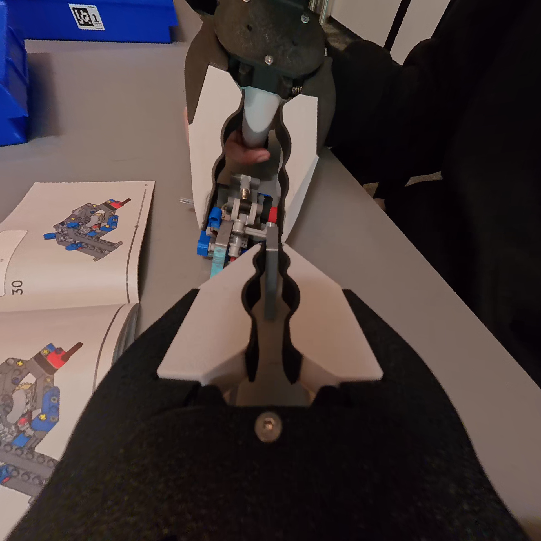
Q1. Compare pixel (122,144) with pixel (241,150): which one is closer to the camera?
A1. Pixel (241,150).

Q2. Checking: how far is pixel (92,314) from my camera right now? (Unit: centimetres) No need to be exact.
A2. 15 cm.

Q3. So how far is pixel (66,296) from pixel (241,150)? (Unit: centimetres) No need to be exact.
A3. 18 cm.

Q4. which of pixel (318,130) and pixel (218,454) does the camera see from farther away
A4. Pixel (318,130).

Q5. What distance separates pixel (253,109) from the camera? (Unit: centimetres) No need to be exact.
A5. 18 cm.

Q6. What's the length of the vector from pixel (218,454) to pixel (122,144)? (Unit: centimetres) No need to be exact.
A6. 31 cm.

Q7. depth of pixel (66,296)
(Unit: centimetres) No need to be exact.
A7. 16 cm.

